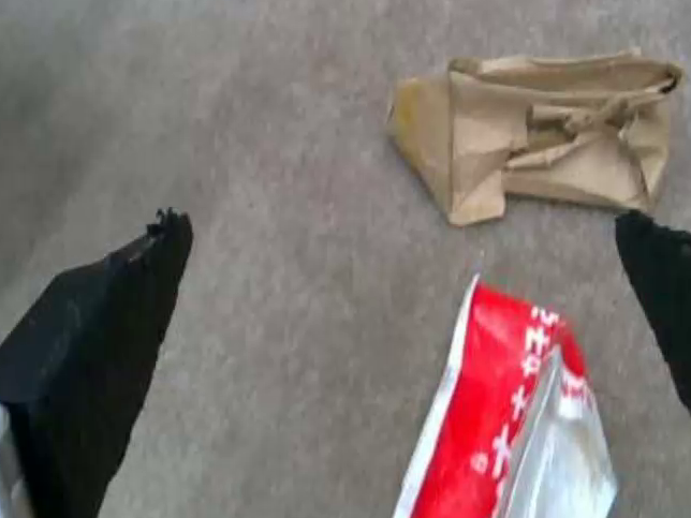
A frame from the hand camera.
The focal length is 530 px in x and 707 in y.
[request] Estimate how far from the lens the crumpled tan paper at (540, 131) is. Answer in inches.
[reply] Estimated at 13.1 in.
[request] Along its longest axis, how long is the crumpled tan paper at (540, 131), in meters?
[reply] I'd put the crumpled tan paper at (540, 131) at 0.168 m.
